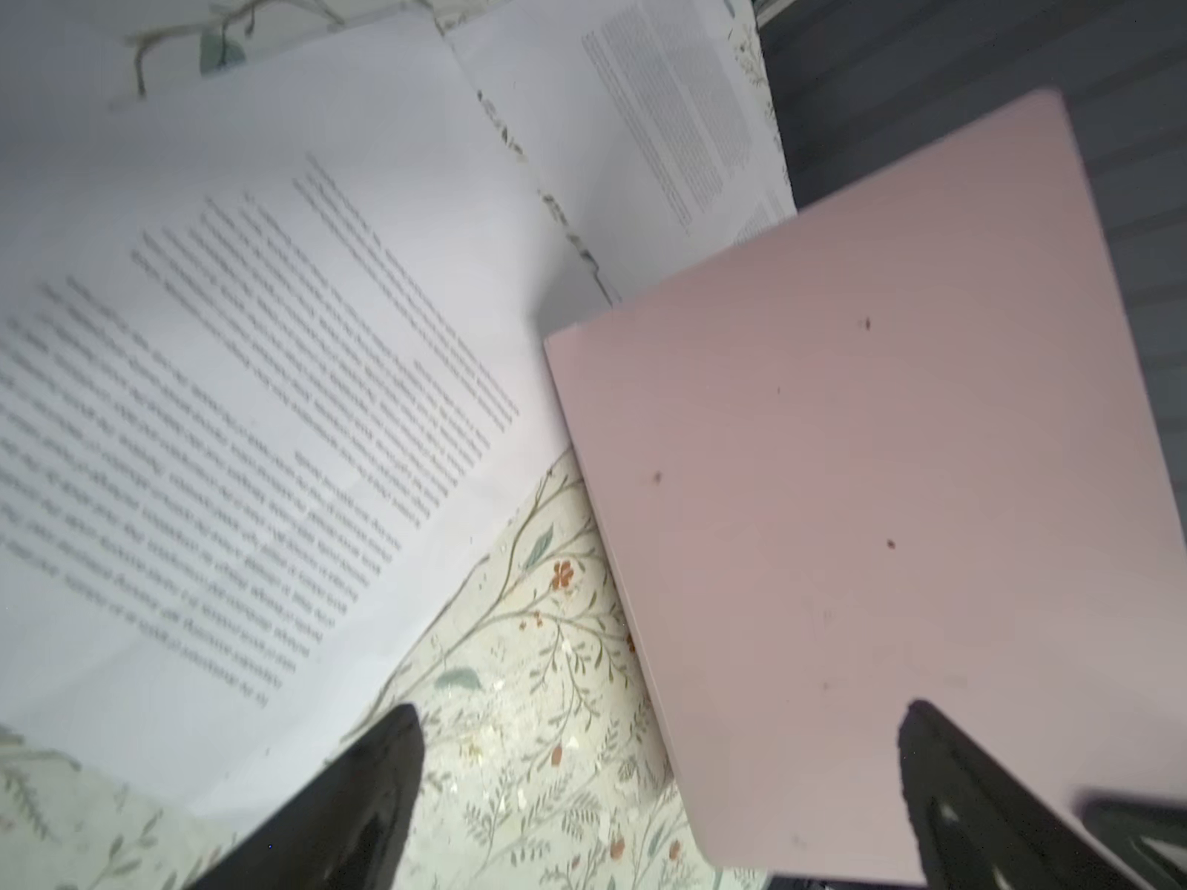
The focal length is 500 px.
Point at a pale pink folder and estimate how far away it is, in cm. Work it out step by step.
Location: (859, 415)
Edge pixels: (624, 604), (1159, 445)
Apparent size = √((1159 - 624)² + (604 - 445)²) = 558 px
True size ≈ 23.7 cm
Depth = focal length · true size / apparent size = 500 · 23.7 / 558 = 21.2 cm
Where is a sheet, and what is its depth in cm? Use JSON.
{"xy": [255, 431], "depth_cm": 19.9}
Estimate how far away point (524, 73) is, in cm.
30.4
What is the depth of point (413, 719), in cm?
9.2
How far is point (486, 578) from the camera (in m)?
0.263
